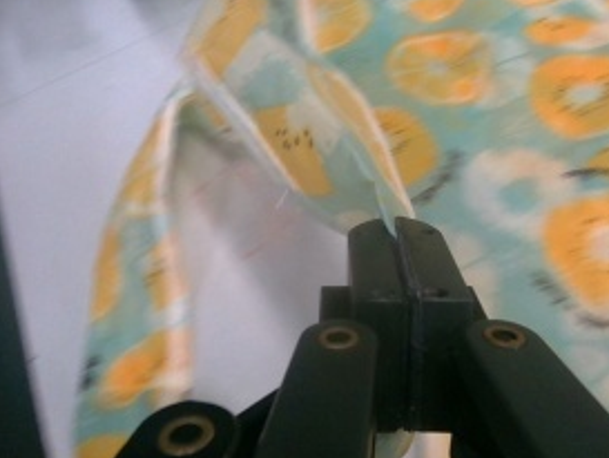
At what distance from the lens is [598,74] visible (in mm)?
200

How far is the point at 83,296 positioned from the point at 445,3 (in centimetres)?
21.8

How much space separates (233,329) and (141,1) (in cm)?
21.7

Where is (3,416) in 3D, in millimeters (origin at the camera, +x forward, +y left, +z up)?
(206, 121, -76)

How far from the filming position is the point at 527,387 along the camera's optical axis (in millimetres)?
59

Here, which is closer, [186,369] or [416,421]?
[416,421]

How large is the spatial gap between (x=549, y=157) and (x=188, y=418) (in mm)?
176

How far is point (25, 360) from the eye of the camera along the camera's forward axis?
0.708ft

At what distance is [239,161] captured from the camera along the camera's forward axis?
0.223 metres

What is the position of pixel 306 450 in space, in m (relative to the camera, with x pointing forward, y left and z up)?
(0.052, 0.000, -0.024)

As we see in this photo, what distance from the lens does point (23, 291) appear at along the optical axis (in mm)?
218

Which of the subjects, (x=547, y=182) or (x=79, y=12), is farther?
(x=79, y=12)

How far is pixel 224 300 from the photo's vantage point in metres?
0.193

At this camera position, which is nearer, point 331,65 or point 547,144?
point 547,144

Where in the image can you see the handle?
(306, 121)

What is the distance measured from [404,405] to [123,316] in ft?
0.460

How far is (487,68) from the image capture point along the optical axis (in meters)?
0.214

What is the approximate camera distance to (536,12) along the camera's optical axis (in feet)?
0.735
